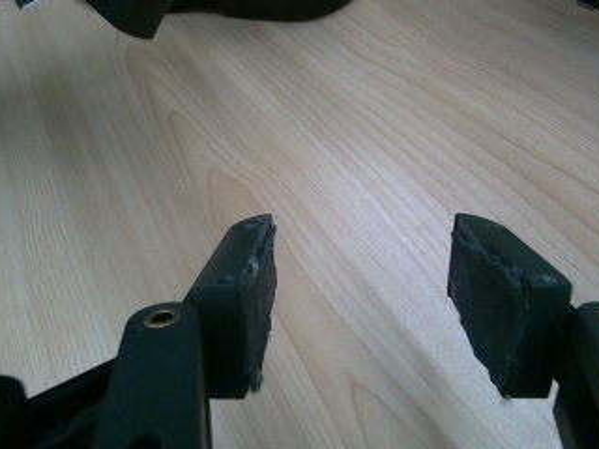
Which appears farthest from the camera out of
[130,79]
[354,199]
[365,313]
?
[130,79]

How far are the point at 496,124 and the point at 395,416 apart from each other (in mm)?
141

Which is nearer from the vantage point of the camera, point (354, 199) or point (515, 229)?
point (515, 229)

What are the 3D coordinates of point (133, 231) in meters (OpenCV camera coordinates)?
(-0.081, 0.003, 0.207)

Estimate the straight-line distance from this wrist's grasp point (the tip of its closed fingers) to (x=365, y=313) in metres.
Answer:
0.05

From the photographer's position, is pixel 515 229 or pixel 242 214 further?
pixel 242 214

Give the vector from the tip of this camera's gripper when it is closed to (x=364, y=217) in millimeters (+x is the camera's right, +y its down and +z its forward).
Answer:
(12, -11, 69)

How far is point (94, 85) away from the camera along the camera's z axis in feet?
0.93

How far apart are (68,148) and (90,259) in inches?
3.43

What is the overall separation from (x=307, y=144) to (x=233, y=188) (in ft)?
0.14

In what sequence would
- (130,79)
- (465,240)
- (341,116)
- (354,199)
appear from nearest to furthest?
1. (465,240)
2. (354,199)
3. (341,116)
4. (130,79)

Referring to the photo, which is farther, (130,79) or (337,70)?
(130,79)

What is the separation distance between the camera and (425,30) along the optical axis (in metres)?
0.24

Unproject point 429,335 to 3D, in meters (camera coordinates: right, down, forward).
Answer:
(0.048, 0.041, 0.147)

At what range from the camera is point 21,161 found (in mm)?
255

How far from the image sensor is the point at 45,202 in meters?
0.23

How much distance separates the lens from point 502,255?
0.255ft

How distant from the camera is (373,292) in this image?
16.1 centimetres

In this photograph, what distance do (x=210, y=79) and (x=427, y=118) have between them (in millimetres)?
137

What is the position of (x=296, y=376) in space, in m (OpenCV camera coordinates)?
(-0.001, 0.057, 0.152)

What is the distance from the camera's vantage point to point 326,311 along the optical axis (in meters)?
0.16

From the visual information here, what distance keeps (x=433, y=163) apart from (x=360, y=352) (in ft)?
0.31

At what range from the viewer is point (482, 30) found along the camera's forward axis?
0.23 metres

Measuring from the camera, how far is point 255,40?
0.882ft

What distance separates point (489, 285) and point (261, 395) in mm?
102

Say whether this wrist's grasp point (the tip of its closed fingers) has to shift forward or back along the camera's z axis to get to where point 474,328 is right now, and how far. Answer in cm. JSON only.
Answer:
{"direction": "back", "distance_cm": 2.3}

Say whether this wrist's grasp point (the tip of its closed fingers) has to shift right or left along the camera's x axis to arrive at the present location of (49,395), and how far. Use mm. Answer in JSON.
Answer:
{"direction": "left", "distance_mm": 57}
